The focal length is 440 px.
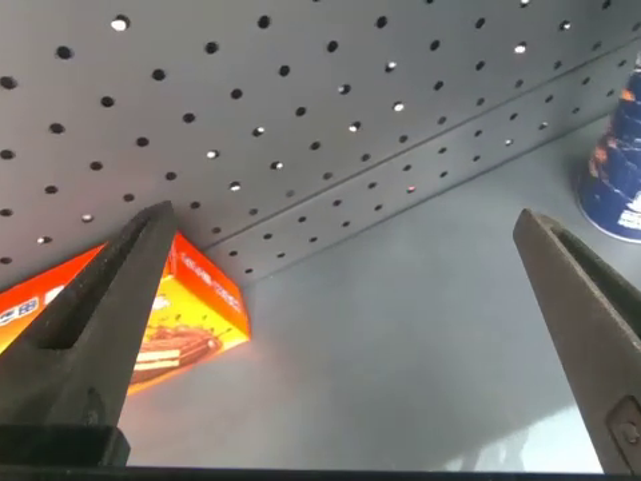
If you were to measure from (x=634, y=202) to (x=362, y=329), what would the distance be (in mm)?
163

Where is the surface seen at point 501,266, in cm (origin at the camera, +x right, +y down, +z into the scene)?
(11.1, 1.6, 27.0)

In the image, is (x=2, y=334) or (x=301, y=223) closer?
(x=2, y=334)

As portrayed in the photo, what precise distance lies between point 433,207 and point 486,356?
108 mm

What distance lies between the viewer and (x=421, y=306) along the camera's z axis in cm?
26.9

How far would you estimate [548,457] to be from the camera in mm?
208

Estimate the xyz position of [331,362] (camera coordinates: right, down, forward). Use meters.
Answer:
(0.007, 0.074, 0.264)

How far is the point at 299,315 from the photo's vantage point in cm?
28.6

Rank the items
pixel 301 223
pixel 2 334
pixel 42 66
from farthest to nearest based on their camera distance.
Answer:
pixel 301 223, pixel 2 334, pixel 42 66

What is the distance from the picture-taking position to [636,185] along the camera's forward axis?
0.728ft

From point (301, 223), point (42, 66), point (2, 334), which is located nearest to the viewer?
point (42, 66)

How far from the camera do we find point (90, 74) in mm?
169

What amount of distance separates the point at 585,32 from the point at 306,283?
21.9 cm

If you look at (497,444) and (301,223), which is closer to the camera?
(497,444)

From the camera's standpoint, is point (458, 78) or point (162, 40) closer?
point (162, 40)

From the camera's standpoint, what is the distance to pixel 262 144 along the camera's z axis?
0.746ft

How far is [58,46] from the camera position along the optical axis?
0.157m

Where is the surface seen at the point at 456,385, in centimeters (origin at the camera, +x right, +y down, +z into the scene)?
(7.4, 7.9, 23.9)

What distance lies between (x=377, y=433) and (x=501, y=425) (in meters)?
0.064

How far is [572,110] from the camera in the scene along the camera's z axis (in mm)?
292

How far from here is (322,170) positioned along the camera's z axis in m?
0.255

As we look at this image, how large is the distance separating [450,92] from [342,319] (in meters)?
0.148

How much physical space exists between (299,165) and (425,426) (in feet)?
0.517
